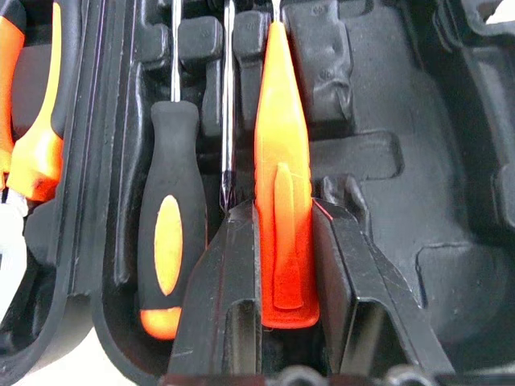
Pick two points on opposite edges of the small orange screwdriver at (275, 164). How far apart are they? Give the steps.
Actual size ≈ 1.6 cm
Endpoints: (255, 166), (309, 163)
Apparent size = √((309 - 255)² + (166 - 163)²) = 54 px
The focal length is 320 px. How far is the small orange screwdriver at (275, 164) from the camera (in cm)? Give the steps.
Distance from the camera = focal length × actual size / apparent size = 320 × 1.6 / 54 = 9.5 cm
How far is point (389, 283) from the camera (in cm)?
6.3
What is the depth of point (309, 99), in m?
0.109
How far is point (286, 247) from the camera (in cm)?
8.6
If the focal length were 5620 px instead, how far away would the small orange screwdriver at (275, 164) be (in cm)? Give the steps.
Distance from the camera = focal length × actual size / apparent size = 5620 × 1.6 / 54 = 166.5 cm
